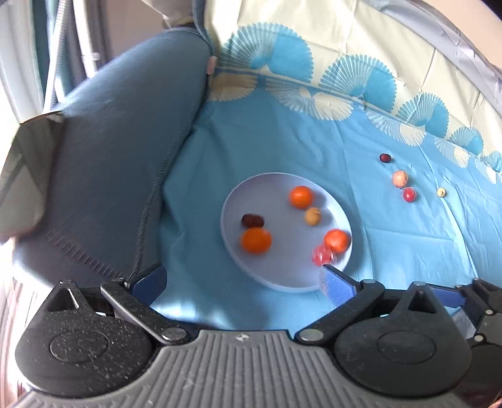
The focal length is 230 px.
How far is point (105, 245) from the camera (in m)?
0.193
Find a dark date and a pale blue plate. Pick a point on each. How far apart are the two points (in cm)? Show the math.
Dark date: pixel (252, 220), depth ≈ 32.6 cm
Pale blue plate: pixel (282, 276), depth ≈ 29.3 cm
Gap across the image ≈ 8.2 cm
Depth gap = 32.6 − 29.3 = 3.3 cm
Distance = √(gap across the image² + depth gap²) = √(8.2² + 3.3²) = 8.8 cm
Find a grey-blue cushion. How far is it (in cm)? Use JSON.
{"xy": [109, 156], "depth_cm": 21.9}
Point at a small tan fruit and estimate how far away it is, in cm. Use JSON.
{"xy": [442, 191], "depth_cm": 44.5}
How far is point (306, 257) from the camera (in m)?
0.316
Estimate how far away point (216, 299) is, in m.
0.262
